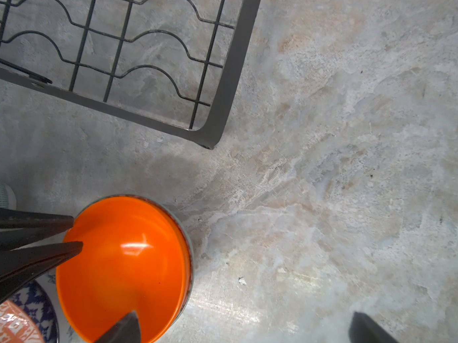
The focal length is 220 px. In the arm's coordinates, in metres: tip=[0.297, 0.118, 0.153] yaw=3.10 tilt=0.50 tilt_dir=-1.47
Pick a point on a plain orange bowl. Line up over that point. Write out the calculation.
Plain orange bowl: pixel (128, 273)
Going straight down, the gripper lands at: (253, 252)
Gap right in the image ≈ -0.115 m
Gap up in the image ≈ -0.012 m
Image right, in the arm's axes = (cos(yaw), sin(yaw)) = (cos(3.10), sin(3.10)) = (-0.999, 0.042)
Image up, in the arm's axes = (-sin(yaw), cos(yaw)) = (-0.042, -0.999)
Move = gap right · image right + gap up · image up = -0.115 · (-0.999, 0.042) + (-0.012) · (-0.042, -0.999) = (0.115, 0.007) m
Target = tip + move = (0.297, 0.118) + (0.115, 0.007) = (0.412, 0.125) m
Distance to move = √(0.115² + 0.007²) = 0.115 m
Lined up before the move (within 0.02 m)? 0.115 ≥ 0.02, so no
